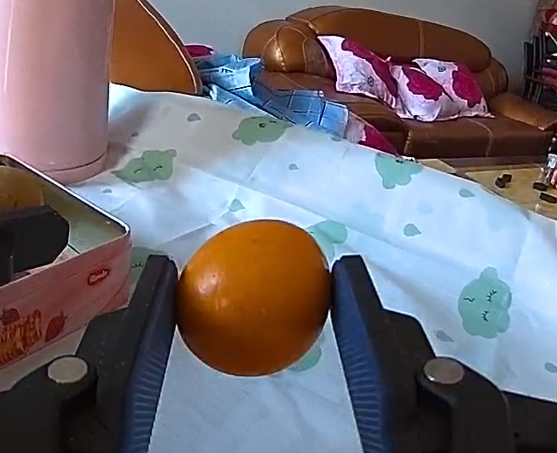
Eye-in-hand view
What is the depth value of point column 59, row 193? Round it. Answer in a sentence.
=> Point column 59, row 193 has a depth from the camera of 0.33 m.
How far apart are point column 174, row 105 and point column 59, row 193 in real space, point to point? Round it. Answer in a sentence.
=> Point column 174, row 105 and point column 59, row 193 sit about 0.22 m from each other.
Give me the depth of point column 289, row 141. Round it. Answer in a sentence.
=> The distance from the camera to point column 289, row 141 comes out to 0.48 m.
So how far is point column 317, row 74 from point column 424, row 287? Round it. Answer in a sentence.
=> The segment joining point column 317, row 74 and point column 424, row 287 has a length of 2.25 m.
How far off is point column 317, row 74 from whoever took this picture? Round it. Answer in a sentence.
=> Measured from the camera, point column 317, row 74 is 2.48 m away.
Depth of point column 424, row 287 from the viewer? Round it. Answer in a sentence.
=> Point column 424, row 287 appears at a camera distance of 0.38 m.
